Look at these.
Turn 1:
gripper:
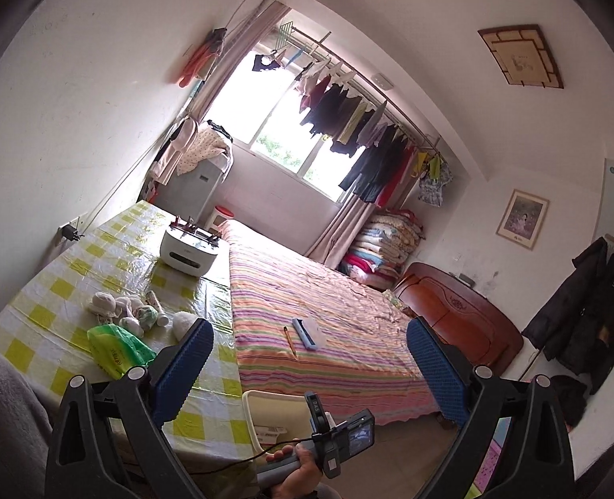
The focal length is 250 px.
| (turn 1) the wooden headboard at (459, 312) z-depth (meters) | 2.07 |
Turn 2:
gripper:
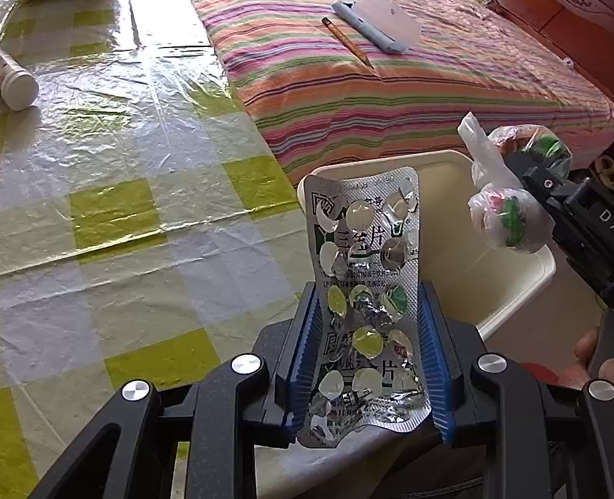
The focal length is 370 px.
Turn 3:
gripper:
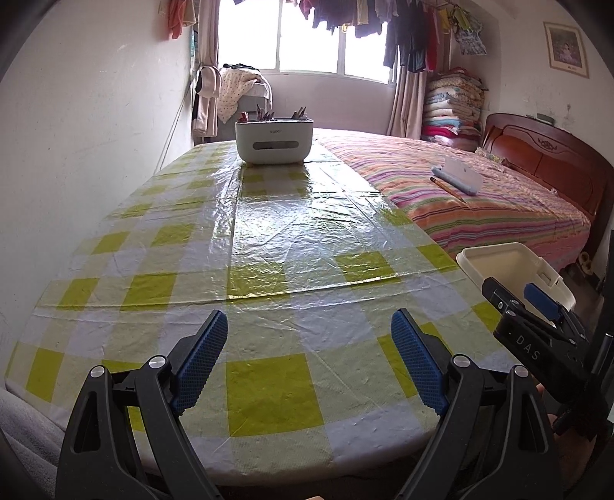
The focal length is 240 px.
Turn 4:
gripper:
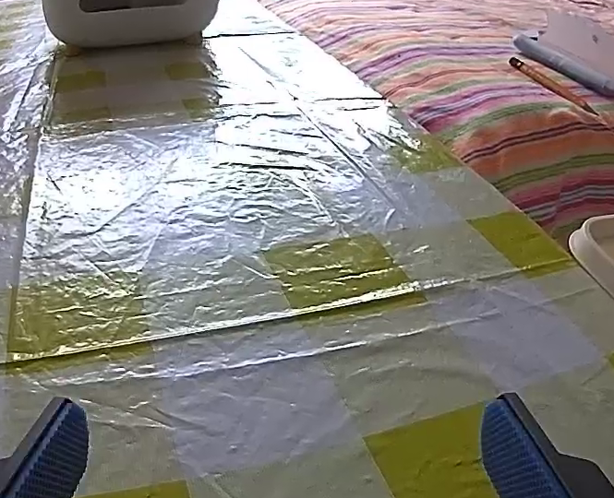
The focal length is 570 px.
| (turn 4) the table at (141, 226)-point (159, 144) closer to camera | table at (141, 226) |
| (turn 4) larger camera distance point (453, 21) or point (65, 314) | point (453, 21) |
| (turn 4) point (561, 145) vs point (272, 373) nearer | point (272, 373) |
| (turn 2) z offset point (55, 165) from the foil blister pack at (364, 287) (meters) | 0.09 |
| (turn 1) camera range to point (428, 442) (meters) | 1.19 |
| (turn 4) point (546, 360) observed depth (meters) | 0.21 |
